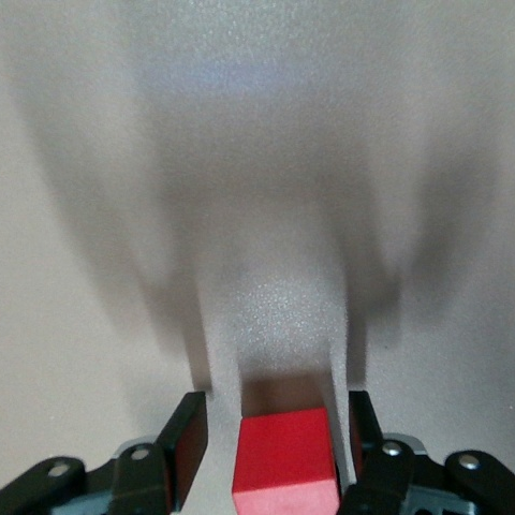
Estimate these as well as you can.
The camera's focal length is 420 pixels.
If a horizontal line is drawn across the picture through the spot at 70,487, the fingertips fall above it.
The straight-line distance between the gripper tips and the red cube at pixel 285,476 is 3.2 centimeters.
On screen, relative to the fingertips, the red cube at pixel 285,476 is lower.
